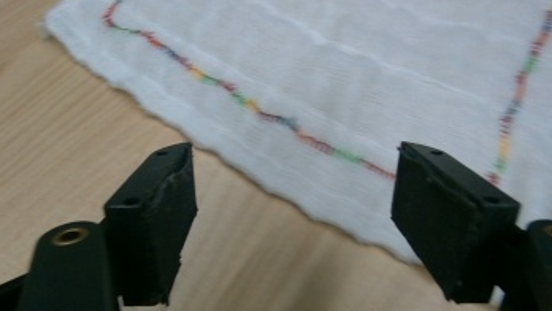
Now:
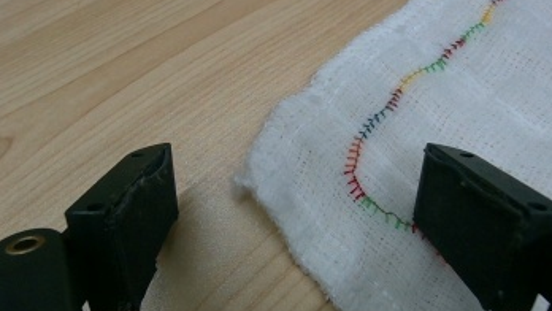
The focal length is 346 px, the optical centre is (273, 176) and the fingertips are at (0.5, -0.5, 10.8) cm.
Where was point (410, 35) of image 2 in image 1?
out of view
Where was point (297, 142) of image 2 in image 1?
[76, 7]
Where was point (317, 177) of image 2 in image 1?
[87, 21]
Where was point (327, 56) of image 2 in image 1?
out of view
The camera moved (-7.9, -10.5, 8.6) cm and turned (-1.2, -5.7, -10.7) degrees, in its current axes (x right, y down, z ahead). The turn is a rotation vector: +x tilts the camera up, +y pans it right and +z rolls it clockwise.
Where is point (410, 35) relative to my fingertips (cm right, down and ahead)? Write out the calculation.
Match in image 1: out of view, so can't triangulate
Estimated depth ≈ 13.6 cm
Right of the camera = (x - centre x) × depth / focal length = (410 - 273) × 13.6 / 346 = 5.4 cm
Down from the camera = (y - centre y) × depth / focal length = (35 - 176) × 13.6 / 346 = -5.5 cm
Offset = (right, down, depth) - fingertips = (5.4, -5.5, 13.6) - (0.5, -0.5, 10.8) = (4.9, -5.0, 2.8) cm
Between the fingers? no
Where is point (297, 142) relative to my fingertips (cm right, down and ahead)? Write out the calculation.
Match in image 1: (76, 7)
Lens distortion: small
Corrected for the turn = (76, 7) rotated by (1.2, 5.7, 10.7) degrees = (151, -24)
Shift in y = -24 - 142 = -166 px
Pixels from centre = -24 - 176 = -200 px
Depth = (focal length × move down - pixels from centre × move ahead) / shift = (346 × (-10.5) - (-200) × 8.6) / (-166) = (-3633 - (-1720)) / (-166) = -1913 / (-166) = 11.5 cm
Right of the camera = (x - centre x) × depth / focal length = (297 - 273) × 11.5 / 346 = 0.8 cm
Down from the camera = (y - centre y) × depth / focal length = (142 - 176) × 11.5 / 346 = -1.1 cm
Offset = (right, down, depth) - fingertips = (0.8, -1.1, 11.5) - (0.5, -0.5, 10.8) = (0.3, -0.6, 0.7) cm
Between the fingers? maybe
